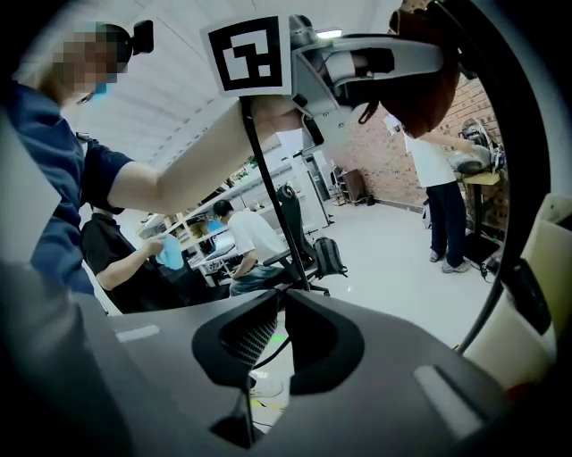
The distance from the camera to the point at [362, 164] is 2.77 meters.
When the point at [331, 240] and the point at [284, 268] are compared by camera distance, the farther is the point at [331, 240].
The point at [378, 197] appears at a camera distance of 2.71 meters.
The distance between the lens and the point at [300, 247] is 1.22 meters.
distance from the point at [300, 247] to the point at [192, 118] is roughly 2.57 meters
Measured from the camera, the point at [192, 118] is 1.62 meters away.
